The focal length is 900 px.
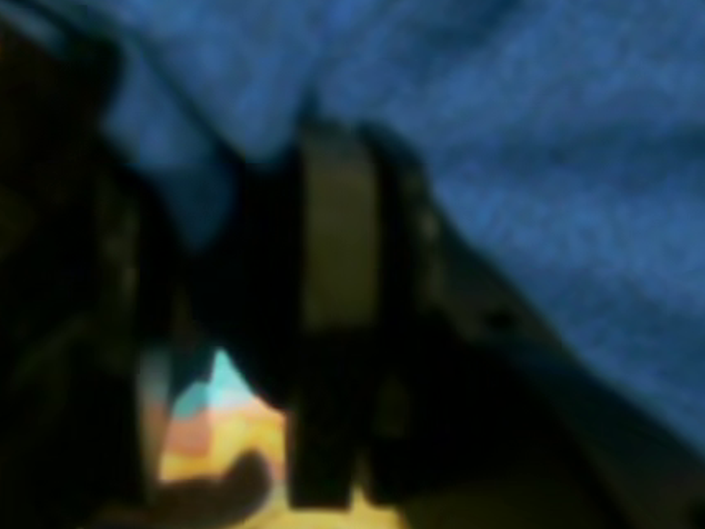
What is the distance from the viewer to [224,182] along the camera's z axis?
106 millimetres

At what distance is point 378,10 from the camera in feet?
0.40

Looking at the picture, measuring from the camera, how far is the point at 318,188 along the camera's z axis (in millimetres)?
97

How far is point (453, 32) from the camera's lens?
131mm

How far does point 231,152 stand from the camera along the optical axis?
0.349 feet

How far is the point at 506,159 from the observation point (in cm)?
14.4

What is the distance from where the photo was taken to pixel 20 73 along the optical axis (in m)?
0.10
